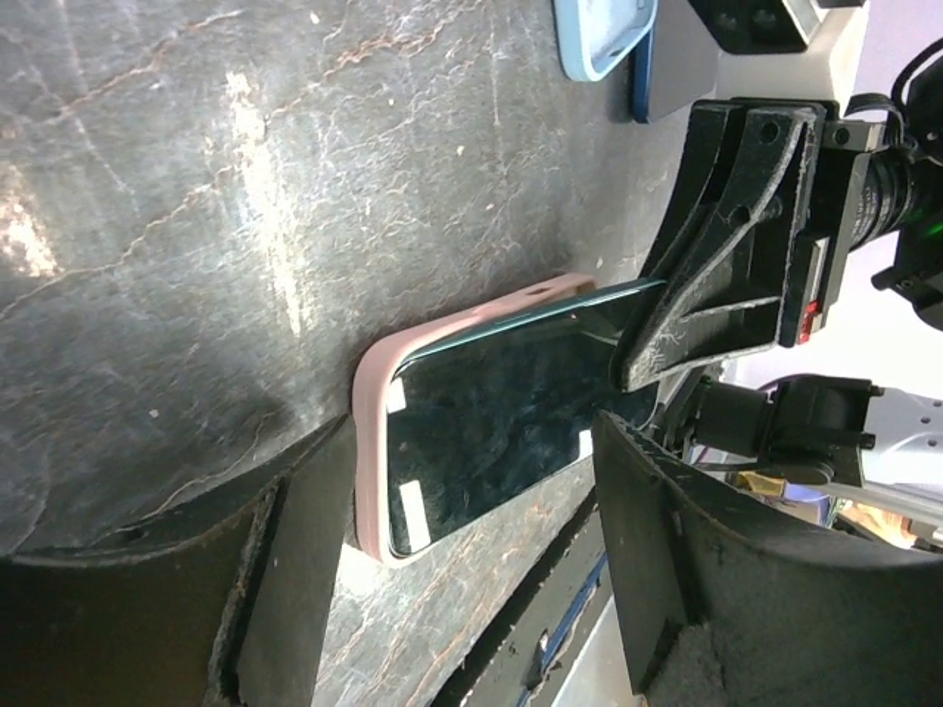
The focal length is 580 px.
**Does the soft pink silicone phone case located at (380,361) lie closer to the camera than the blue case located at (597,30), or farther from it?**
closer

**Need to move the gripper toward the blue case located at (597,30) — which way sideways should it go?**
right

**State whether the soft pink silicone phone case located at (380,361) lies to the right or left of the blue case located at (597,30) as seen in the image.**
left

**If the blue case located at (597,30) were slid to the soft pink silicone phone case located at (380,361), which way would it move in the image, down or up?**
down

